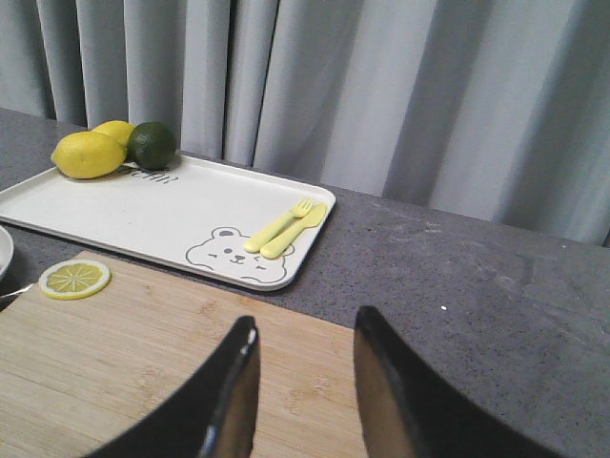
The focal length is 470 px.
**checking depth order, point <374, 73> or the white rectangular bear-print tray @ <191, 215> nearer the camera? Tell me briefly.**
The white rectangular bear-print tray @ <191, 215> is closer.

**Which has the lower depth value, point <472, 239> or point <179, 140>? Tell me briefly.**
Point <472, 239> is in front.

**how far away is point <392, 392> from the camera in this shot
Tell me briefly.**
Somewhere near 7.6 centimetres.

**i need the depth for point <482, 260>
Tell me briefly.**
Around 59.5 centimetres.

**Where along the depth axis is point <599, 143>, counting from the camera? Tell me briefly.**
That's 66.2 centimetres.

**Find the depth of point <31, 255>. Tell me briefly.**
About 49.0 centimetres.

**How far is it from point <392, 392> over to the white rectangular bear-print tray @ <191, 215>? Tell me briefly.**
My estimate is 54.4 centimetres.

